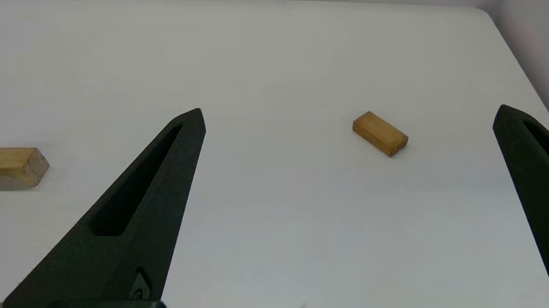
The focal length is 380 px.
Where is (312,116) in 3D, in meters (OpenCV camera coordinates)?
(0.046, -0.044, 0.437)

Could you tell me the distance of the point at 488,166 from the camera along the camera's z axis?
36.2 centimetres

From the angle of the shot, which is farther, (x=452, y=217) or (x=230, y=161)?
(x=230, y=161)

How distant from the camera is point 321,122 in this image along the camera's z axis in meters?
0.427

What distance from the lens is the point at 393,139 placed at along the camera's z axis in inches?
14.99

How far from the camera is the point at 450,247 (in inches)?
11.92

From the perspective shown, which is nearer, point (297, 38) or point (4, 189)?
point (4, 189)

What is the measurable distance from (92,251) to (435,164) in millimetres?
353

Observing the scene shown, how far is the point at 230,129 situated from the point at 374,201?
0.591ft

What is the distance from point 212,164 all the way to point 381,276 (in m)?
0.197

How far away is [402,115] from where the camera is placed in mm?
427

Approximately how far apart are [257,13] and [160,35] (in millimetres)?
165

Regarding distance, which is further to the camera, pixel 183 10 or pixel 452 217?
pixel 183 10

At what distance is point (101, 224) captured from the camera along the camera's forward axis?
0.282 feet

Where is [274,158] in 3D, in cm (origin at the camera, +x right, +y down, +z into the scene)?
(0.1, 0.4, 39.1)

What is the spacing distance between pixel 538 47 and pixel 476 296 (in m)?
0.406

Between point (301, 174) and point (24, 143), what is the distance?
0.991ft

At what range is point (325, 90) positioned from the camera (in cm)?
47.1

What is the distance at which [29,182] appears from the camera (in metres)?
0.379

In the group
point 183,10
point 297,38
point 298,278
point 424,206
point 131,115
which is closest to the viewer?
point 298,278

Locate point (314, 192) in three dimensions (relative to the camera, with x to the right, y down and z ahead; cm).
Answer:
(3.9, 3.6, 35.6)

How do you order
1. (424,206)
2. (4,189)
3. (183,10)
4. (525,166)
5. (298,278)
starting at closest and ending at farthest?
(525,166) → (298,278) → (424,206) → (4,189) → (183,10)

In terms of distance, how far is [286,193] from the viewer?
357 mm
